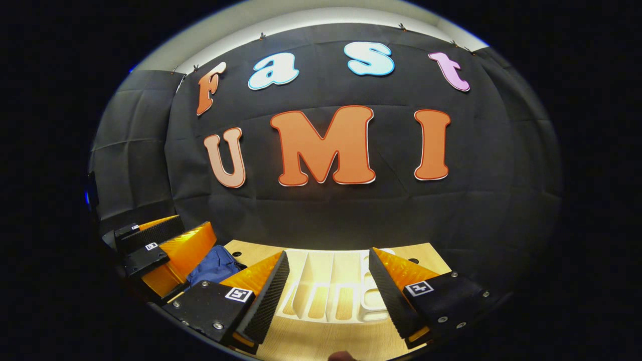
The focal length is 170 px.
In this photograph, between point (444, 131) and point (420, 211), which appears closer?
point (444, 131)

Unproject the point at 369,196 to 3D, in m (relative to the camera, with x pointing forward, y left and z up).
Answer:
(0.517, -0.159, -0.045)

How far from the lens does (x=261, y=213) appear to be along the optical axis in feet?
2.170

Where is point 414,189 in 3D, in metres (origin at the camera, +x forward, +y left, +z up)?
(0.470, -0.304, -0.017)

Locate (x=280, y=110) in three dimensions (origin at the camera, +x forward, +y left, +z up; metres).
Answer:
(0.487, 0.144, 0.288)

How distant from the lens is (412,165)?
0.447 metres

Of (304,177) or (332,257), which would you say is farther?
(304,177)

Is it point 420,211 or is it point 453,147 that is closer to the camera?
point 453,147

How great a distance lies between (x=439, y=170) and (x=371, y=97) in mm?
341

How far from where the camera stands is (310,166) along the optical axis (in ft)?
1.728

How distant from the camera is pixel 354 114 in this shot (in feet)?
1.424

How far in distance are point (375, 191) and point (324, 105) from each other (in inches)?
13.95

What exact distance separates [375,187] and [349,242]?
28.1cm

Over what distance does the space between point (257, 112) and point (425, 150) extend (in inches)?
23.50

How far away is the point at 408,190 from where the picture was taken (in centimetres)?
47.7

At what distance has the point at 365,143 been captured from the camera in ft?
1.502

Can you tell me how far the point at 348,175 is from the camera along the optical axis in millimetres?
505

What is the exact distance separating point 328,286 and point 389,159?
1.679ft

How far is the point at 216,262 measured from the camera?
1.474 feet

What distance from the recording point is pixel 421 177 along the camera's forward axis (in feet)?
1.477

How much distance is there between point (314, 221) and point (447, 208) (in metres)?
0.517
